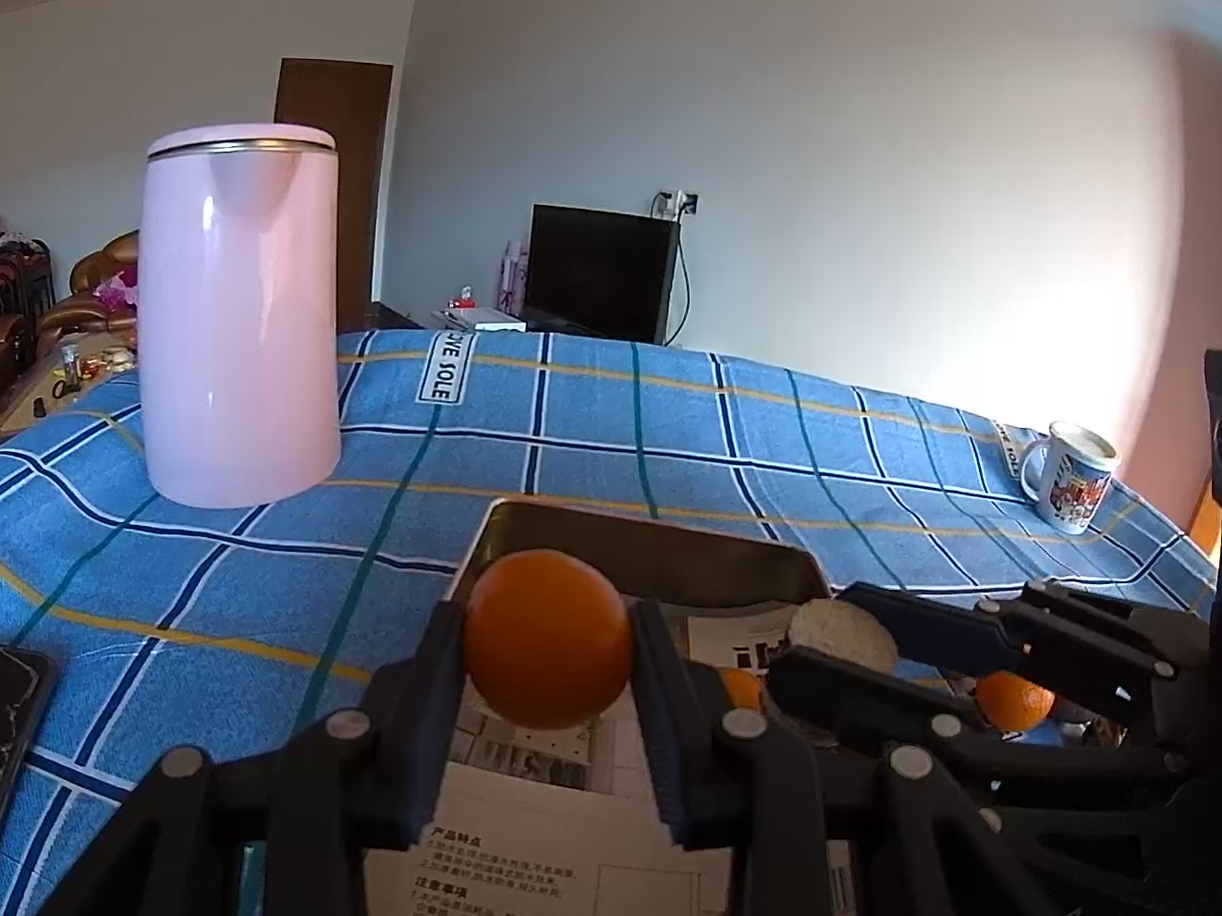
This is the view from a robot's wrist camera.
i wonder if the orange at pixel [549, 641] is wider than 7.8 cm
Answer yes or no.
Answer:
no
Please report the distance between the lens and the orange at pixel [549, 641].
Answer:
10.2 cm
